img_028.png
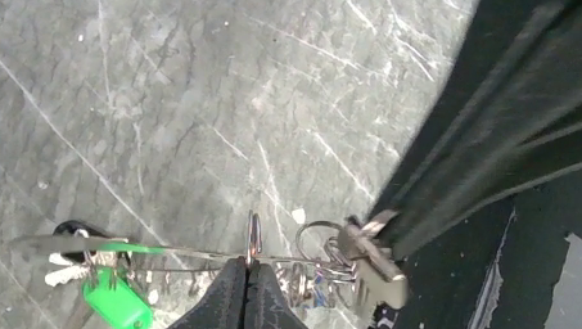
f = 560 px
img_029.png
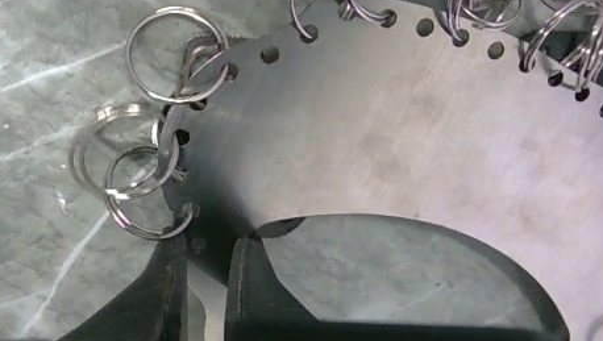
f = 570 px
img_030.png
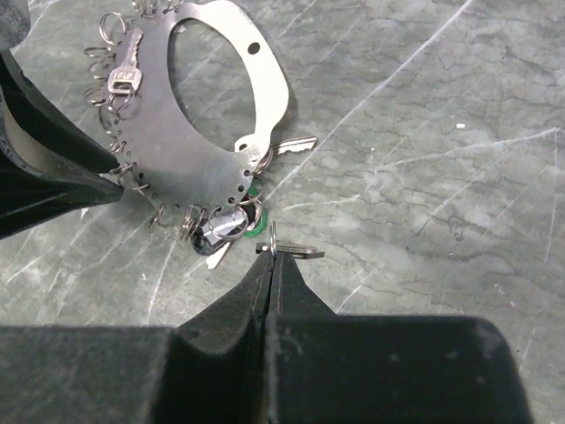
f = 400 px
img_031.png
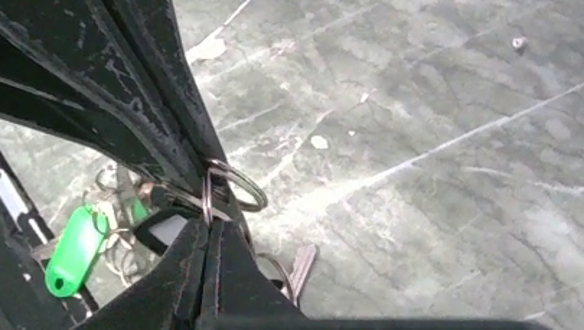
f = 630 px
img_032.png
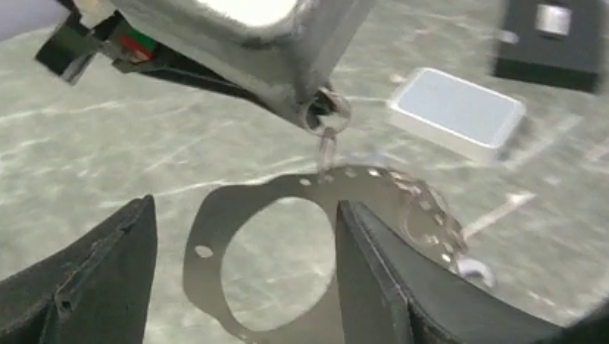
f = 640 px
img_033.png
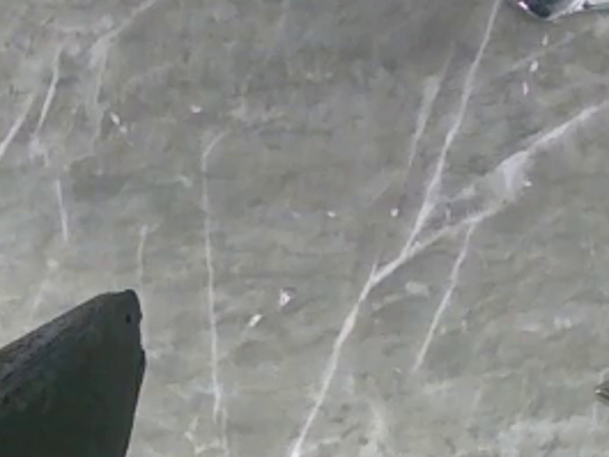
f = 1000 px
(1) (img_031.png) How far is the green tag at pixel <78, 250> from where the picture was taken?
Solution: About 0.312 m.
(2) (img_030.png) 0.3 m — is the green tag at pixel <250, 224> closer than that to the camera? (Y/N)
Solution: Y.
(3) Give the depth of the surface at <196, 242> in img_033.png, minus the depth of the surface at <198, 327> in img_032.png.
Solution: -0.125 m.
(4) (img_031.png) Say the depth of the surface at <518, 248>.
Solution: About 0.253 m.
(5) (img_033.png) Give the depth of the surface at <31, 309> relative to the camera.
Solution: About 0.343 m.
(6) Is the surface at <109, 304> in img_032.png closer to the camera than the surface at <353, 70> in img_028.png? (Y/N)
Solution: Y.
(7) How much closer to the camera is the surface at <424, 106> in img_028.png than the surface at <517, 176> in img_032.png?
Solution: 0.147 m.
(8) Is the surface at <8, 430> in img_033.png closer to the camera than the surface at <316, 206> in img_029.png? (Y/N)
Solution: Y.
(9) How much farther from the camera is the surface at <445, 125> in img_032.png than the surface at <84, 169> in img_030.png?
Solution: 0.351 m.
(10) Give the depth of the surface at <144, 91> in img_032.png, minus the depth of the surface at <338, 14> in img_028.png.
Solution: 0.241 m.
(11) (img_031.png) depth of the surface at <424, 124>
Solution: About 0.277 m.
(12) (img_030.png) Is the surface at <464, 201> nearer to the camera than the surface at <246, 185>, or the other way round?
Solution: The surface at <464, 201>.
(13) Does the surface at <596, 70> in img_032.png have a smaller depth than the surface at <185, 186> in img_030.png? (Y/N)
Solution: N.
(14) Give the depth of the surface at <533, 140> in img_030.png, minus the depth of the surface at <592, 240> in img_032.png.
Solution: -0.314 m.
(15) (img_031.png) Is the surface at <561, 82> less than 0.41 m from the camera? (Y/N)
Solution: Y.
